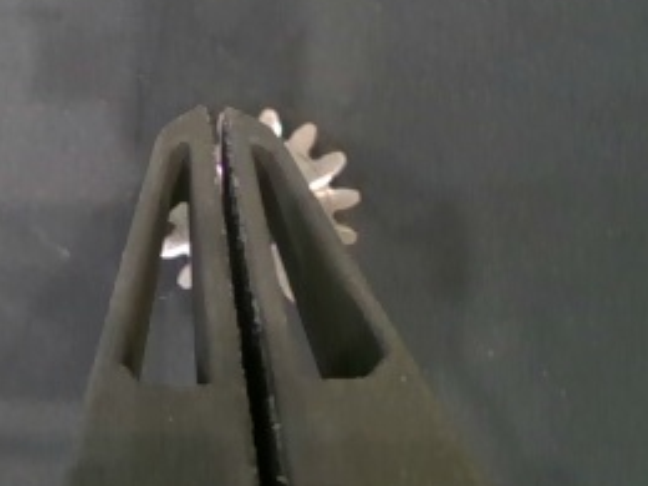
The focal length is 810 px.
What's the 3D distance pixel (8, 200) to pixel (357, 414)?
12.8 centimetres.

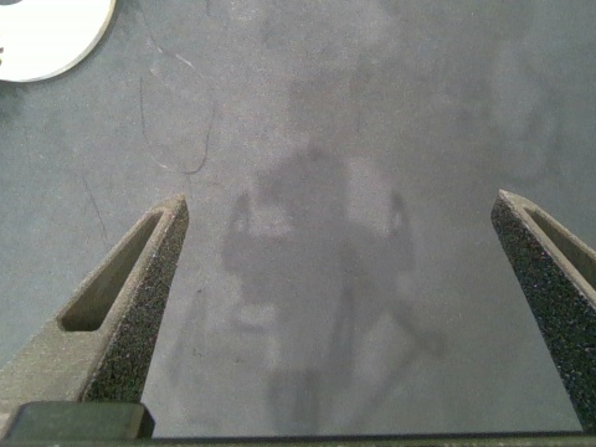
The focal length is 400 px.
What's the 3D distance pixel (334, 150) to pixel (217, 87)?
8.6 centimetres.

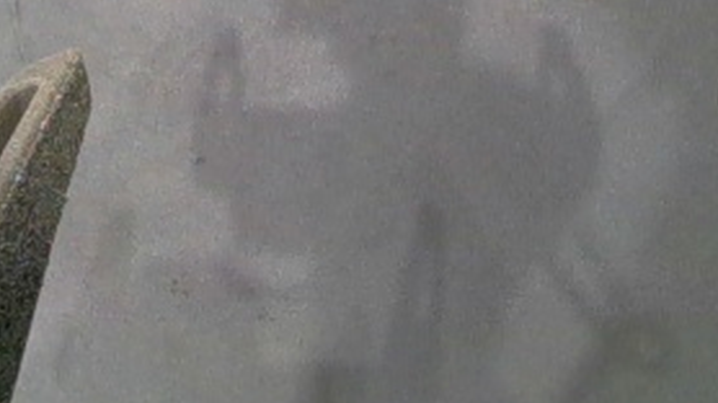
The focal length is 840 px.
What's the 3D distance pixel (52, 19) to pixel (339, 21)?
9.3 centimetres.

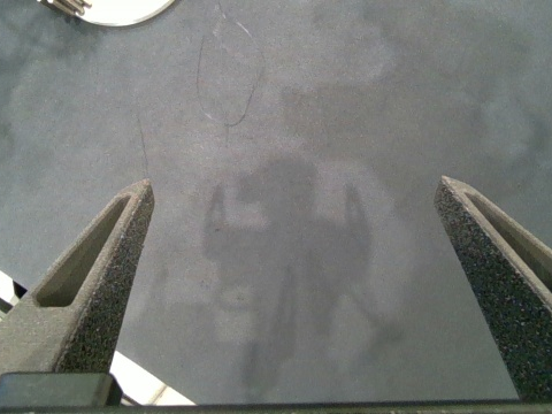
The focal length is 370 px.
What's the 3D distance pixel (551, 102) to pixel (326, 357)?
25.7 centimetres.

